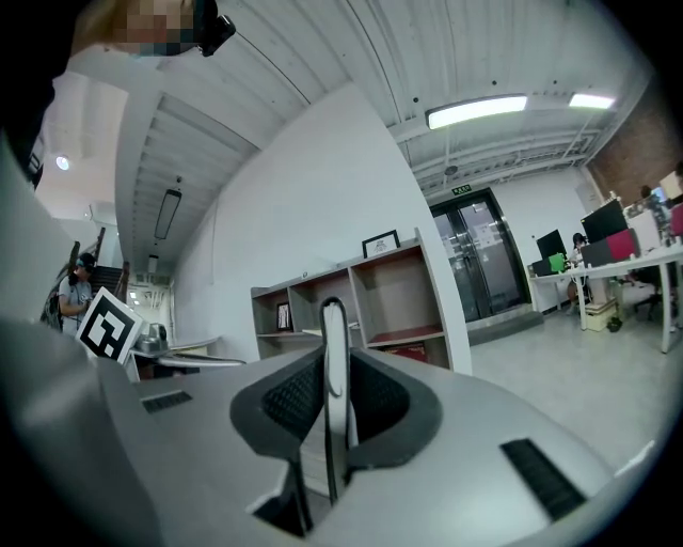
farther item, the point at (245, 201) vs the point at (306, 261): the point at (245, 201)
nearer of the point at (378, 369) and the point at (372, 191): the point at (378, 369)
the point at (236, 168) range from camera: 158 cm
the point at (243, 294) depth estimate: 110 cm
